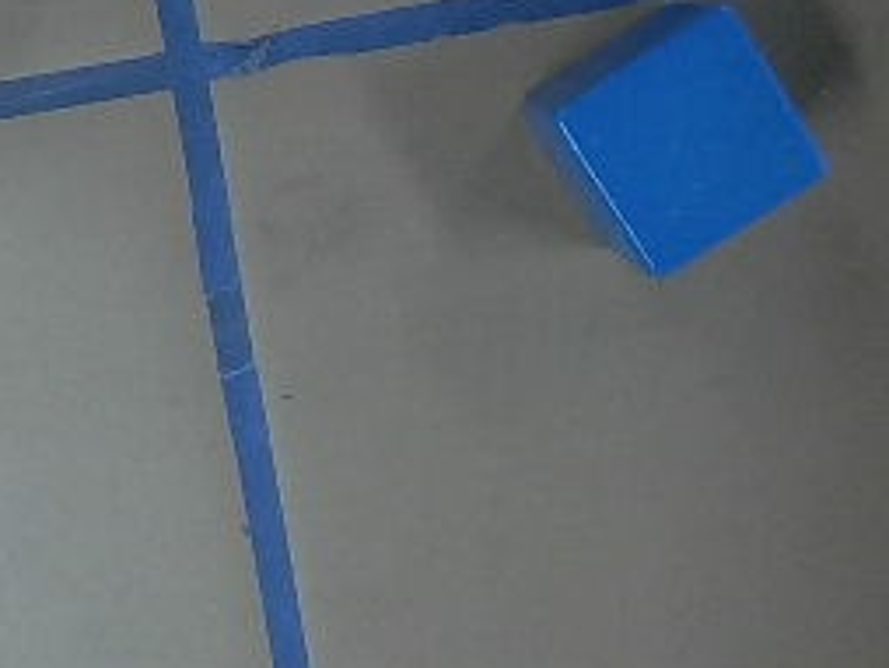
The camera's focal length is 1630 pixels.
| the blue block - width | 5.3 cm. |
